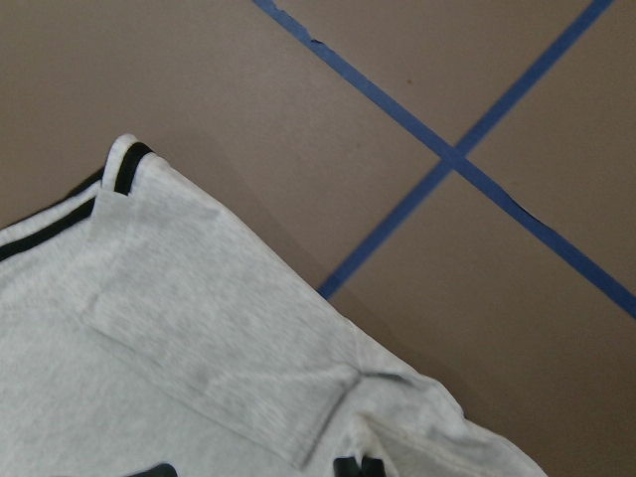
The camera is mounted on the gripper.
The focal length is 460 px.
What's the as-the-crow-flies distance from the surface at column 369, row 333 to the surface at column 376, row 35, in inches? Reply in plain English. That's roughly 8.1 inches.
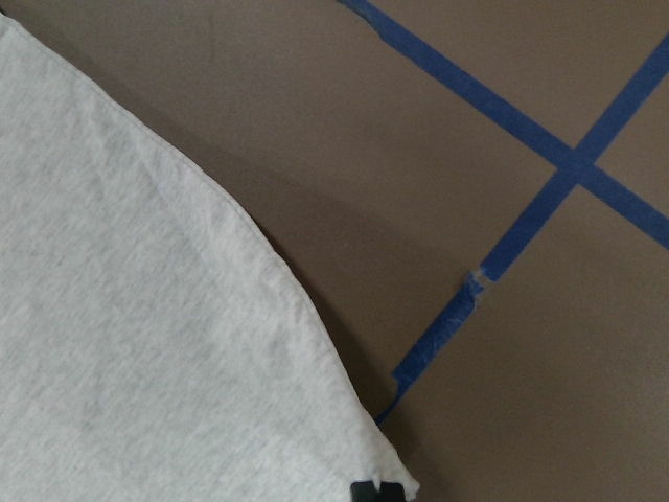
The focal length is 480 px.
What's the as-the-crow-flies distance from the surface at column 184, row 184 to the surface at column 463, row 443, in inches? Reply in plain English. That's roughly 6.7 inches.
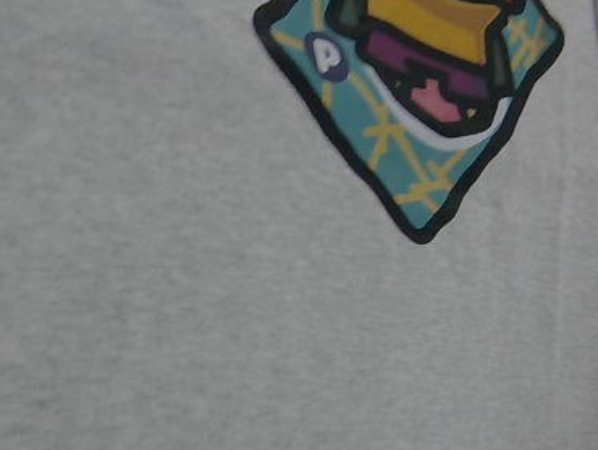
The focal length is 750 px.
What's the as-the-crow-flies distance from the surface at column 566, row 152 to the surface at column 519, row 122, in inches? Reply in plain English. That's roughly 1.7 inches.
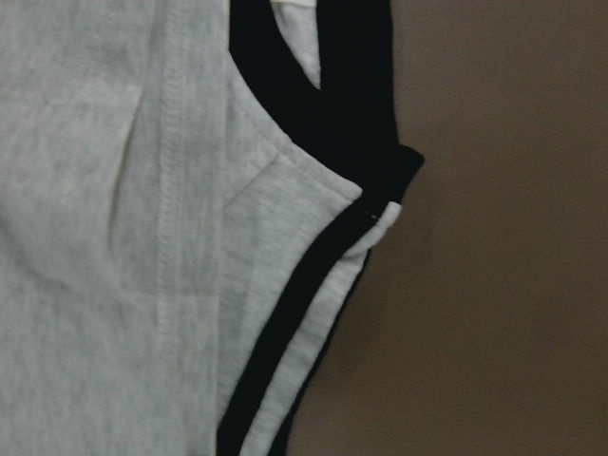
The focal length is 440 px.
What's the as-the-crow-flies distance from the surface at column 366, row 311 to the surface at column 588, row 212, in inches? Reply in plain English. That's roughly 4.3 inches.
